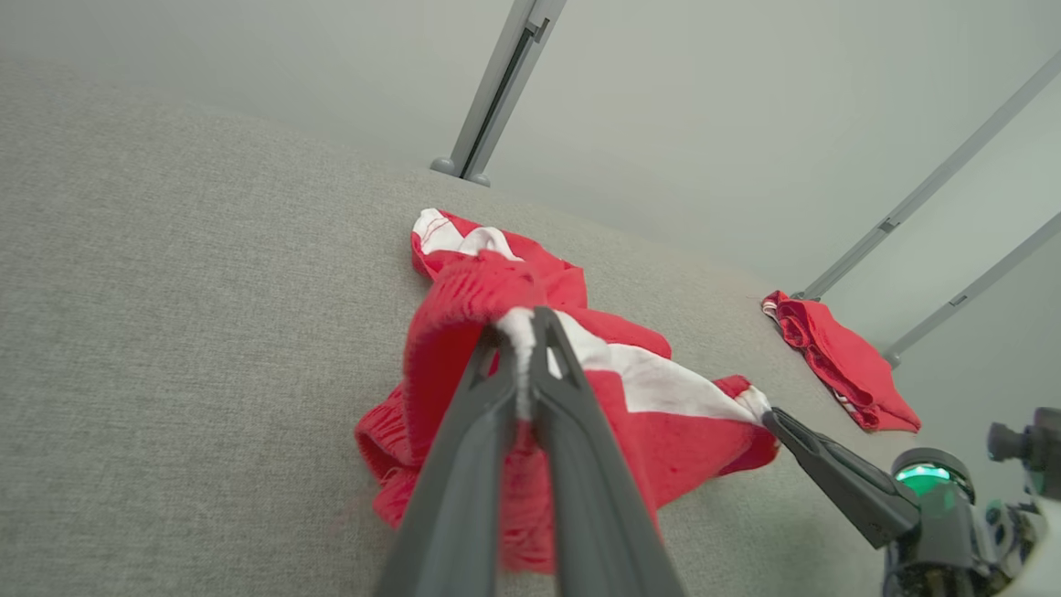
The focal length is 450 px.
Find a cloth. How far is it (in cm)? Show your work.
Pixel: (843, 357)
Edge pixels: (790, 298), (904, 430)
Span in the image = sqrt((904 - 790)**2 + (430 - 298)**2) = 174 px
True span ~ 19.9 cm
Distance = focal length * true span / span in the image = 450 * 19.9 / 174 = 51.5 cm
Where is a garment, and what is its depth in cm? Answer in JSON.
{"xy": [693, 435], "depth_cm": 25.5}
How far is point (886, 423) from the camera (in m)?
0.49
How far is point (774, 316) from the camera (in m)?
0.57
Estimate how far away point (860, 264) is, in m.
1.23
